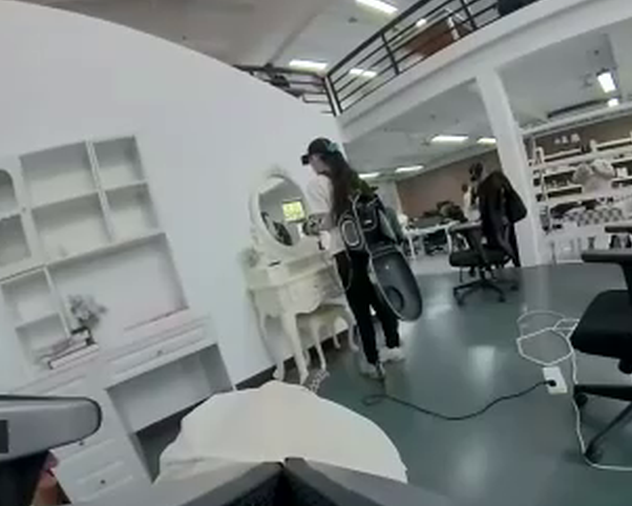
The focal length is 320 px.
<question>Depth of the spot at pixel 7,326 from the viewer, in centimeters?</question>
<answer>Around 122.1 centimeters.</answer>
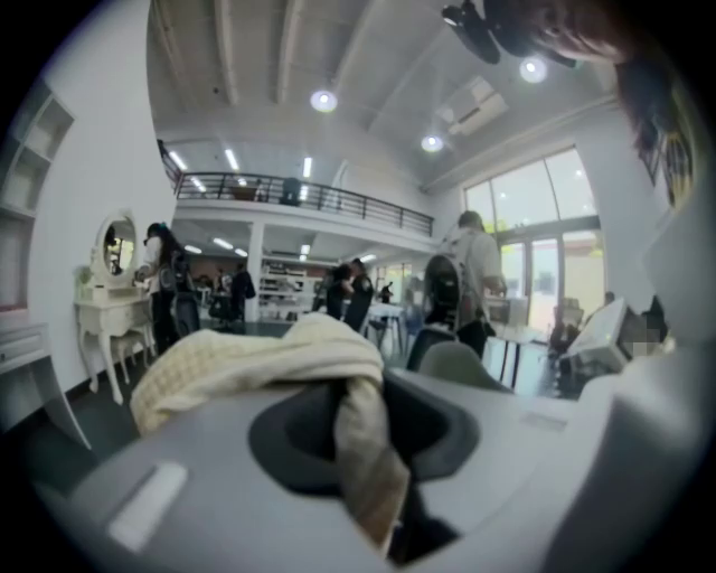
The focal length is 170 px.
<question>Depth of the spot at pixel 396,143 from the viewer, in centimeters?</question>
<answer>Around 408.0 centimeters.</answer>
